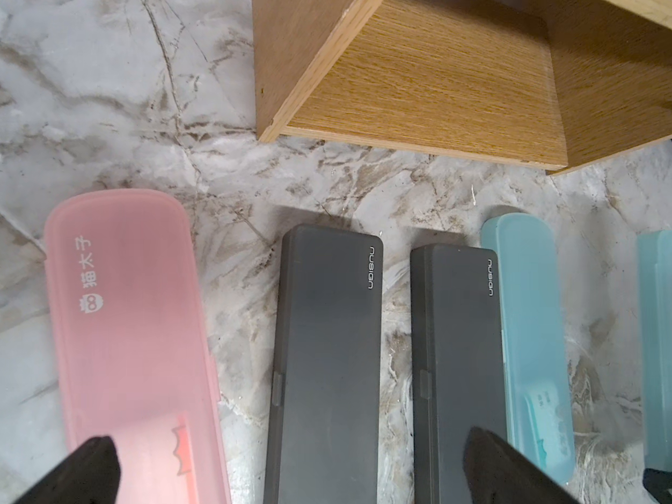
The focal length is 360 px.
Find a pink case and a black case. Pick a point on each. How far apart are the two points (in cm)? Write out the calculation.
Pink case: at (138, 383), depth ≈ 19.2 cm
Black case: at (324, 399), depth ≈ 22.2 cm
Gap in the image plane ≈ 10.3 cm
Depth gap = 22.2 - 19.2 = 3.0 cm
Distance = √(gap in the image plane² + depth gap²) = √(10.3² + 3.0²) = 10.7 cm
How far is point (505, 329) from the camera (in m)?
0.299
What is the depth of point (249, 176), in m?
0.250
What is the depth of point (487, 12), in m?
0.333
